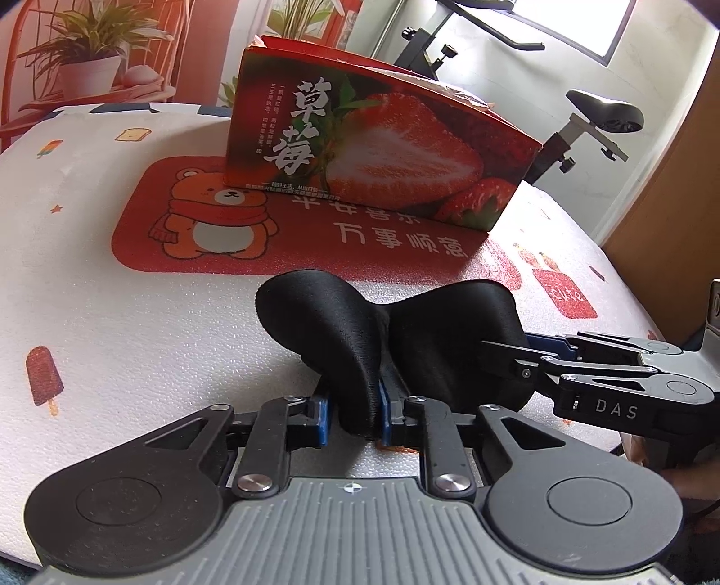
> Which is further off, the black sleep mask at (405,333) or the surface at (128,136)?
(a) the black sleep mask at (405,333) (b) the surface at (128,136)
(b)
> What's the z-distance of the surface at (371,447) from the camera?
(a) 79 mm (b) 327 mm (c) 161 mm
(c)
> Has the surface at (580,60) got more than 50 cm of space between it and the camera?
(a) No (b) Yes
(b)
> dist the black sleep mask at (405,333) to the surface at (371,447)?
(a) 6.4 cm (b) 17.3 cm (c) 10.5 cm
(a)
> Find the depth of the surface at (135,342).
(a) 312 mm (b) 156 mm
(b)
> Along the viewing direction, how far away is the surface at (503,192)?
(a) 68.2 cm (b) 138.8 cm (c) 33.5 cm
(c)
